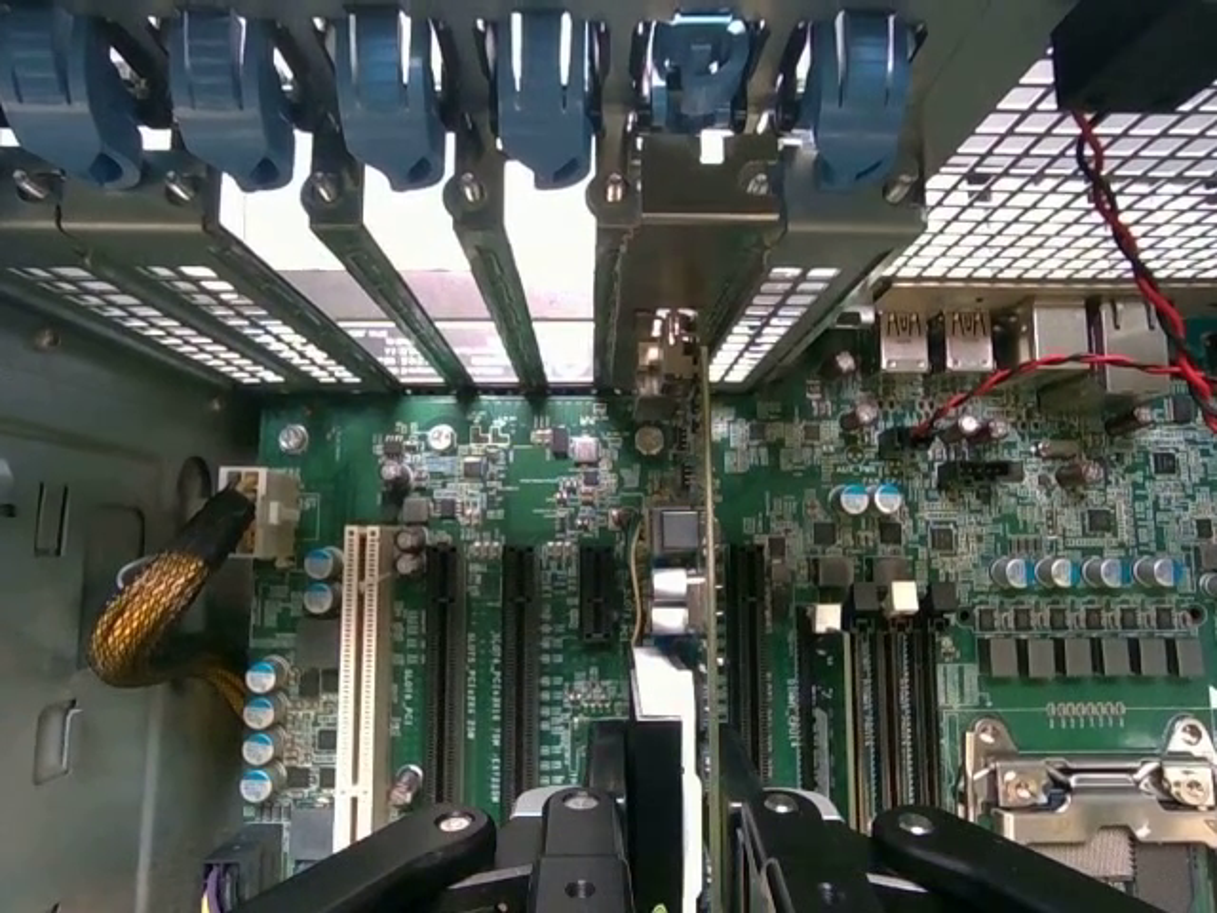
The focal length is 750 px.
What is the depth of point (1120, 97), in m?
0.088
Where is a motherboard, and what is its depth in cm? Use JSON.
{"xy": [554, 573], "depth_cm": 20.9}
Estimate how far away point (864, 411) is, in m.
0.211
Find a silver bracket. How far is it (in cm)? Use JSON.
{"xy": [695, 212], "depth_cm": 10.7}
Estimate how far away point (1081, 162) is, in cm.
10.4
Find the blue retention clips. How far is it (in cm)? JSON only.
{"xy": [542, 86], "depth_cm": 9.2}
